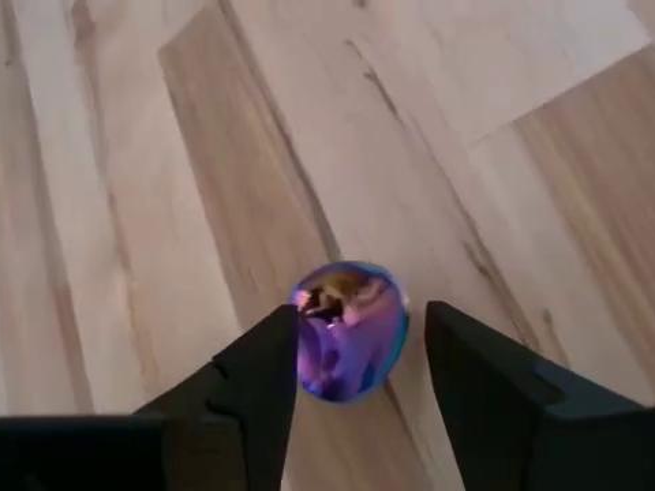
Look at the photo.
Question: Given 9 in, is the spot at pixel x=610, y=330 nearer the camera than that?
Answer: yes

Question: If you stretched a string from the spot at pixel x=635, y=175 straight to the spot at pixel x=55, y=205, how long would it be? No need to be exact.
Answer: 9 in

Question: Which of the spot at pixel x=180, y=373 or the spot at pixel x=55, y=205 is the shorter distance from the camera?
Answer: the spot at pixel x=180, y=373

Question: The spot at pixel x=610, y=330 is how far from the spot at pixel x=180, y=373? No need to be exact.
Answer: 5 in

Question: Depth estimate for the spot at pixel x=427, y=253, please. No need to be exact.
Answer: 5 in

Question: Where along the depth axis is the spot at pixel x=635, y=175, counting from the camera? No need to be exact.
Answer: 4 in

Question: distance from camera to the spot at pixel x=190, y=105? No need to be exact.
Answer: 6 in

